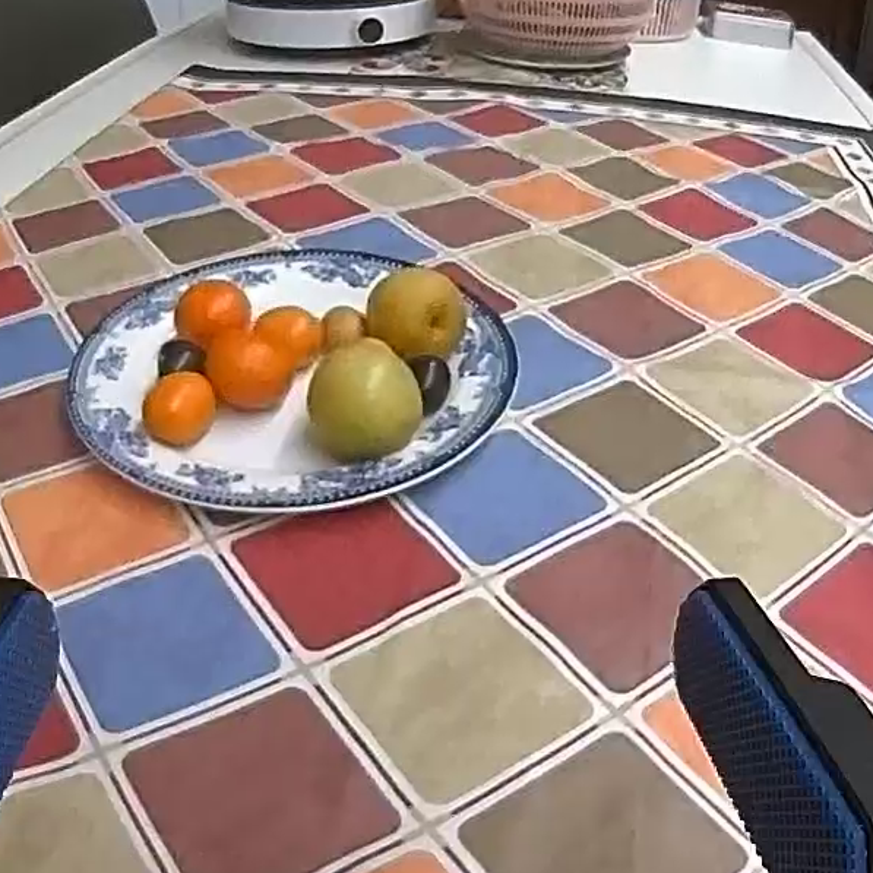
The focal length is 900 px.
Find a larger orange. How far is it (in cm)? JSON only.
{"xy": [250, 373], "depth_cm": 40.5}
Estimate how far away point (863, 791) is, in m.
0.07
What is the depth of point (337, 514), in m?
0.36
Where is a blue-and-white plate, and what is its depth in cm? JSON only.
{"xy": [259, 459], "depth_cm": 39.1}
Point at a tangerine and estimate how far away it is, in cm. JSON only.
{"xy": [209, 307], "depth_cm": 44.8}
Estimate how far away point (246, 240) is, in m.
0.58
